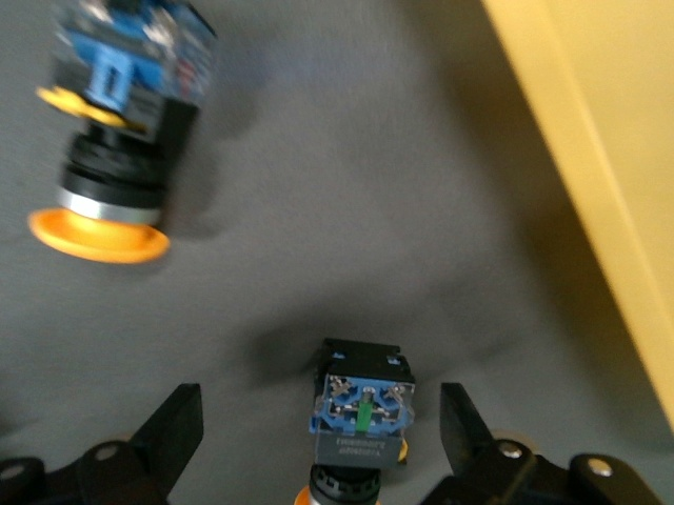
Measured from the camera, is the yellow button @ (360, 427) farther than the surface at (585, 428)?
nope
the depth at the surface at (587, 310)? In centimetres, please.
18
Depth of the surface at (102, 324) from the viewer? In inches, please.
6
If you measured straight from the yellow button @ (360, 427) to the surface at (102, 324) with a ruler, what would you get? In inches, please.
4
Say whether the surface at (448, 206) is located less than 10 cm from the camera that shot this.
nope
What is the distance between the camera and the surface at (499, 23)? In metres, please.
0.12
